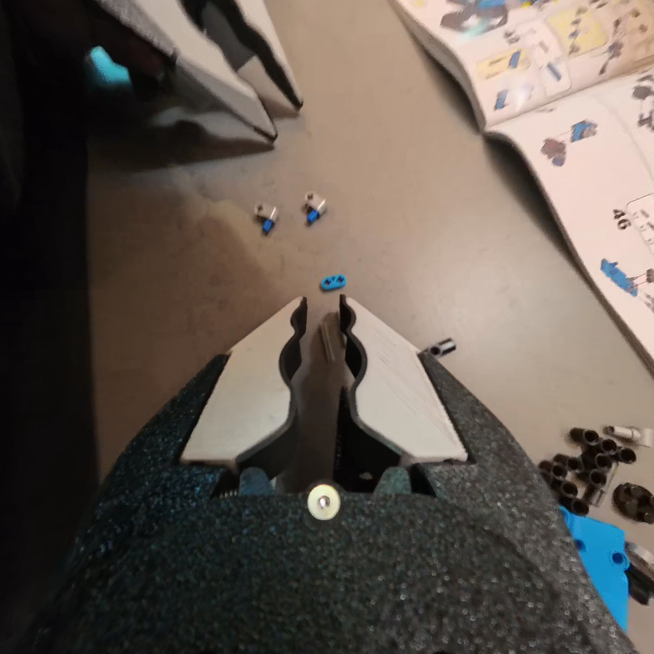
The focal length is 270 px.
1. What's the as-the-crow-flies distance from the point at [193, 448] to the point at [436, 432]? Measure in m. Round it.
Approx. 0.06 m.
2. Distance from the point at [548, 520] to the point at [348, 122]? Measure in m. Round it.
Approx. 0.24 m.
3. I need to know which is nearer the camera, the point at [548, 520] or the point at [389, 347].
The point at [548, 520].
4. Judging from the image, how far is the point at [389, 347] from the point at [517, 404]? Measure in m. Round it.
Approx. 0.10 m.
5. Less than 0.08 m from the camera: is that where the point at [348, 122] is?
No.
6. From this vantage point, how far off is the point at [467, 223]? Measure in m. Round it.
Approx. 0.17 m.
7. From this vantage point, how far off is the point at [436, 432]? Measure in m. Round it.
Approx. 0.07 m.
